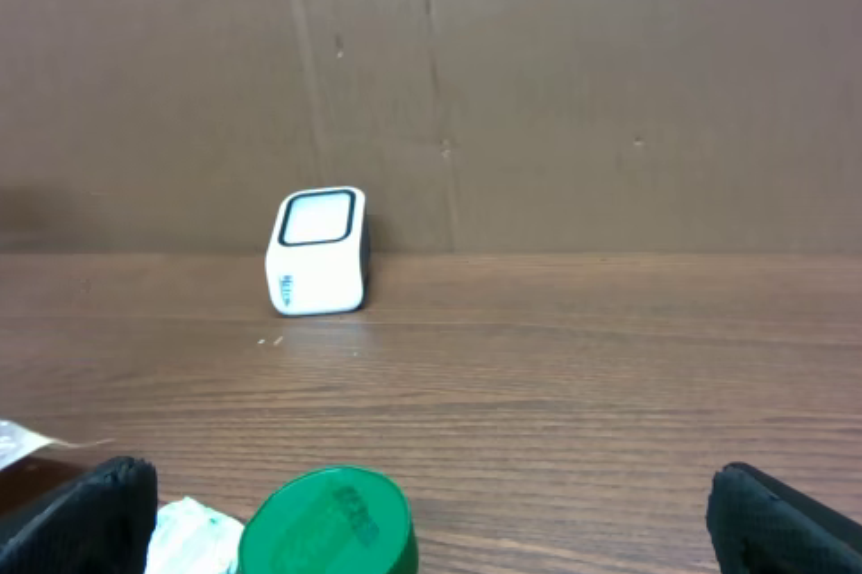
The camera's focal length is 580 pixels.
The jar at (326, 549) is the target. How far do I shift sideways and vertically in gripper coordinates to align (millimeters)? left: 40, then down: 107
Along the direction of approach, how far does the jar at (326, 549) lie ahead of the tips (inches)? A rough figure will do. 3
